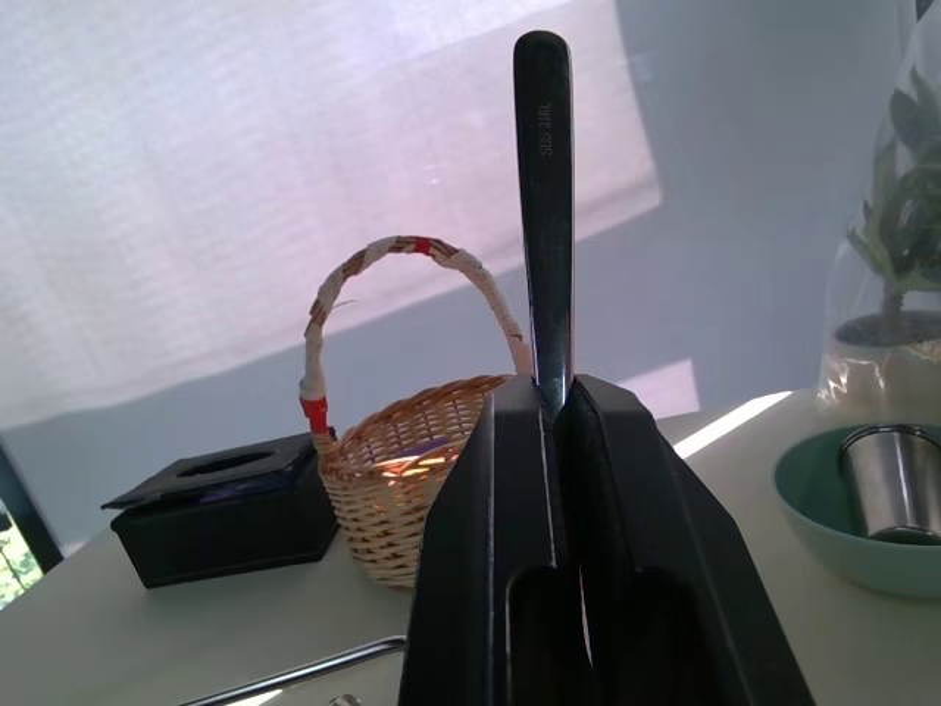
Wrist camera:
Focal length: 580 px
Relative to the camera, the spoon sits at a depth of 8.8 cm.
Measured along its longest side, the spoon is about 5.7 cm.
